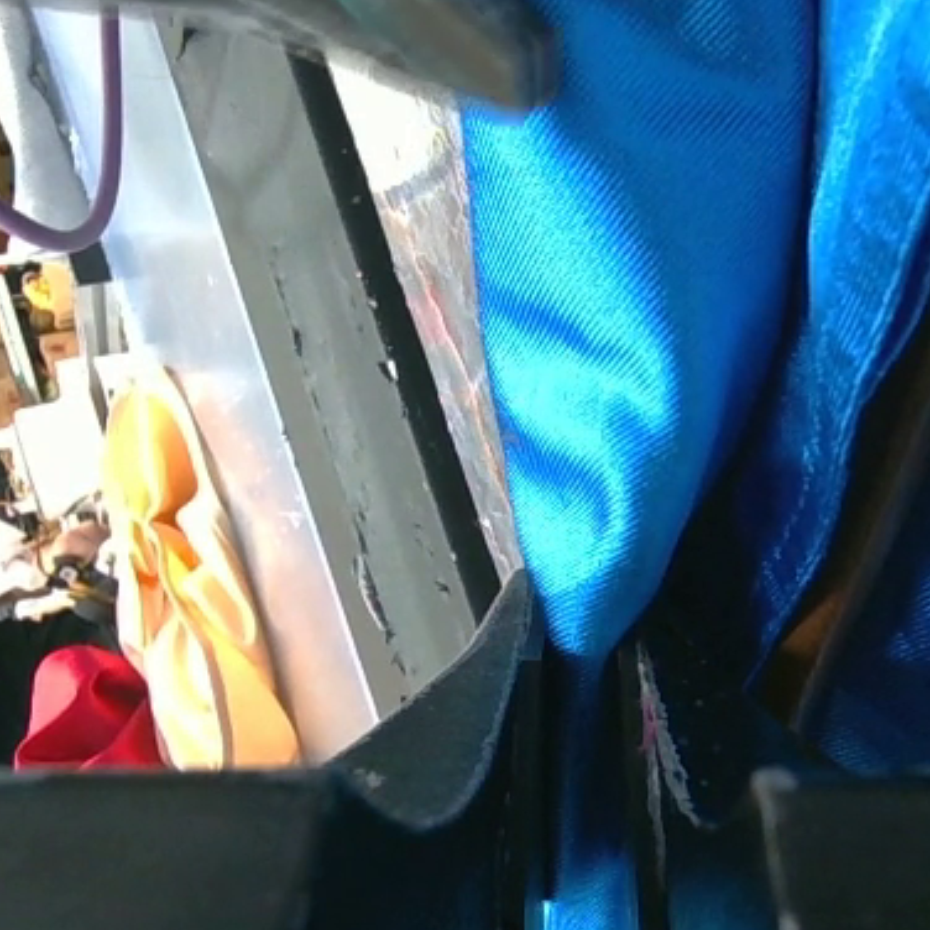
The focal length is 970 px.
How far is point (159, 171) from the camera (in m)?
0.420
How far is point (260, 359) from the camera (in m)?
0.348
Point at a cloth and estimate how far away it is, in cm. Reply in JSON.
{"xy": [90, 723], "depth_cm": 54.8}
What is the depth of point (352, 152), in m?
0.239
